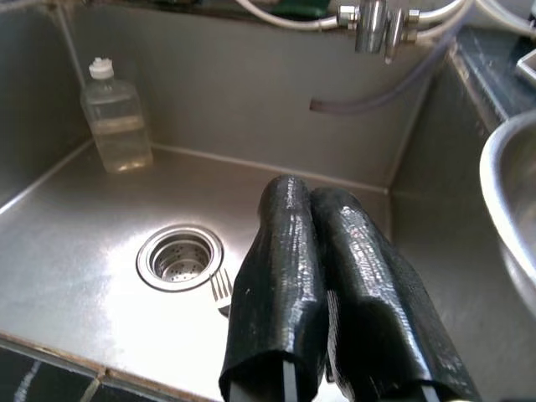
Input: Give an estimate of the overall length of the bottle. (Unit: inches)
Output: close to 6.5 in
Input: Hey, how wide's the bottle? (Unit: inches)
Output: 3.1 in wide.
Input: From this photo, how wide is the round drain? (Unit: inches)
Output: I'd estimate 4.1 in.
